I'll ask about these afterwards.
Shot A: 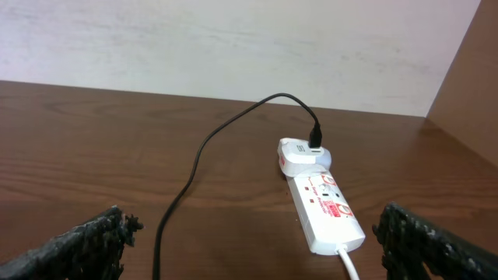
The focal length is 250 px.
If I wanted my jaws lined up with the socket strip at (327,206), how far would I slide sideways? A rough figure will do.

Right: 10 cm.

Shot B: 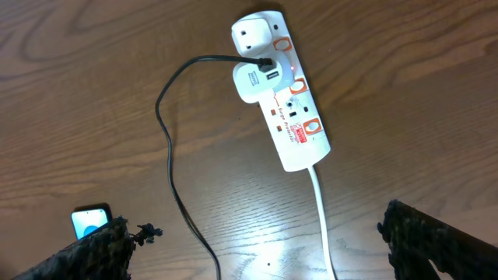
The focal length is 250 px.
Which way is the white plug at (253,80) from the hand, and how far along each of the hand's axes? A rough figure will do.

Right: 1 cm, up: 1 cm and forward: 22 cm.

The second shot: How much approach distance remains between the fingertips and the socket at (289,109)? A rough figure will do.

24 cm.

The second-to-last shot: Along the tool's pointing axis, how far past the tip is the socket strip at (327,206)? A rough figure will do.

18 cm.

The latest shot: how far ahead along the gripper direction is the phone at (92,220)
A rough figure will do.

25 cm.

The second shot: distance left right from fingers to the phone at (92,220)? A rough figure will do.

Left: 26 cm.

